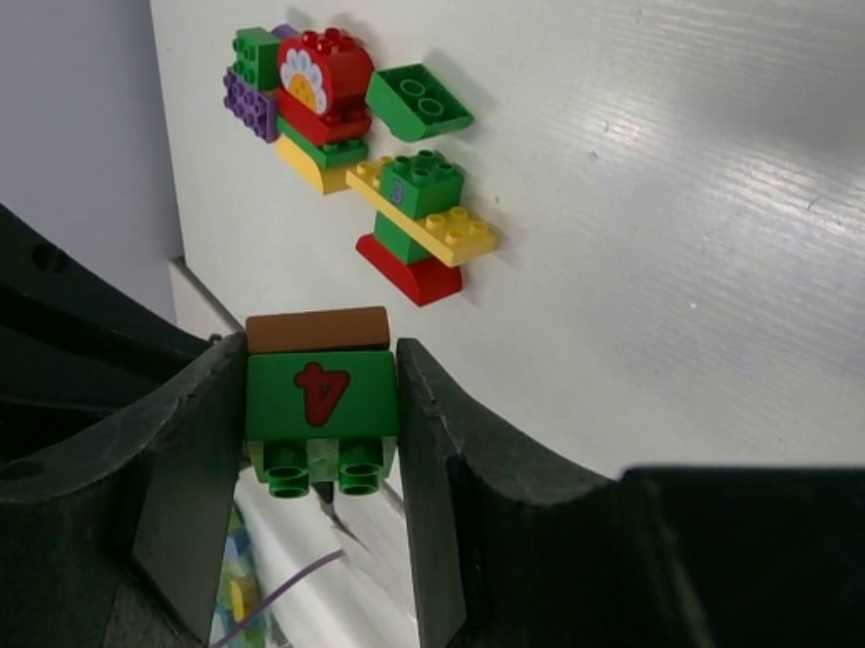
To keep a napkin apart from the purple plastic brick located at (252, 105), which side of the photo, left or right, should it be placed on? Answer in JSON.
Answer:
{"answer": "right"}
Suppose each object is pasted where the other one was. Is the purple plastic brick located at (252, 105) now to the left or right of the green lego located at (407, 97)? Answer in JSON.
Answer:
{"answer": "right"}
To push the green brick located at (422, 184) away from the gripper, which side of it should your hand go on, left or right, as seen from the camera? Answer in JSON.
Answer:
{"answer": "left"}
